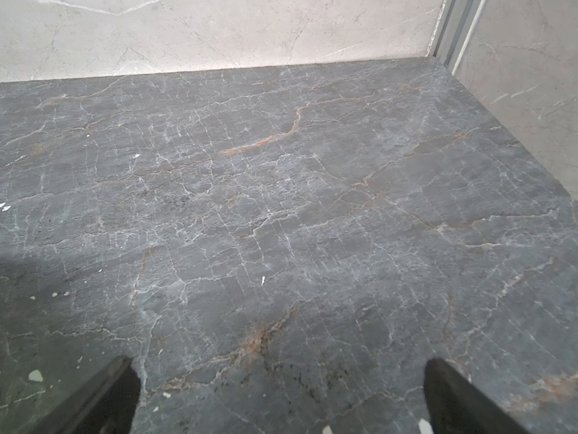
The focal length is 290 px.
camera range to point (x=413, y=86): 35.7 centimeters.
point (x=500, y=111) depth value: 36.4 centimeters.
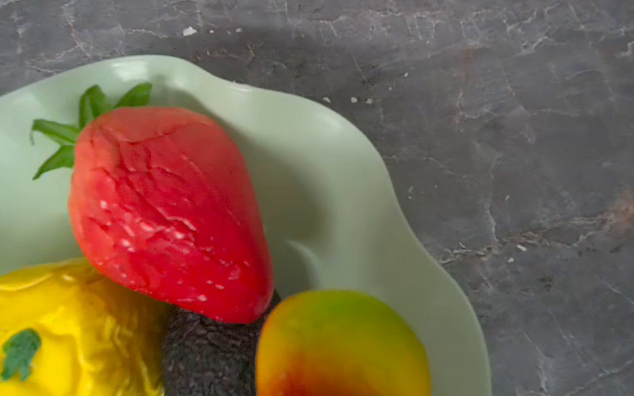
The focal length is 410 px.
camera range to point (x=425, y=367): 8.7 centimeters.
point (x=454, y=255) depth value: 18.6 centimeters.
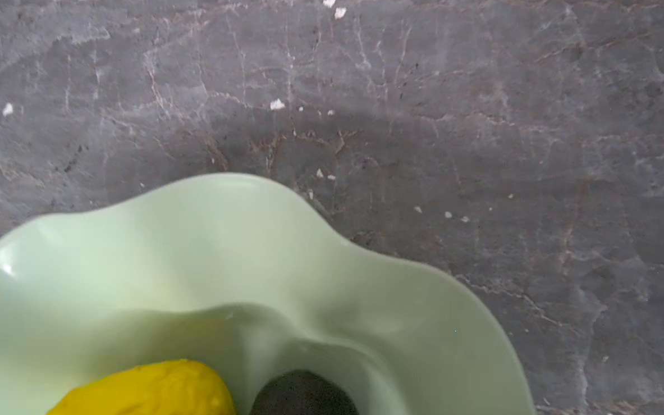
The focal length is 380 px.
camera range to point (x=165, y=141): 18.2 centimeters.
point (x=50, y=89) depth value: 19.1 centimeters.
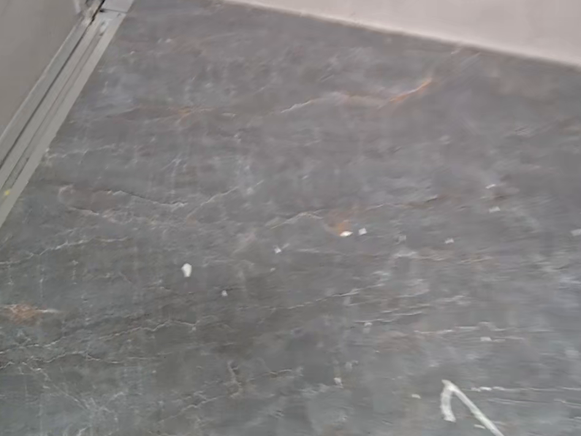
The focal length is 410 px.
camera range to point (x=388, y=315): 31.0 centimeters.
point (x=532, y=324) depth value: 31.6 centimeters.
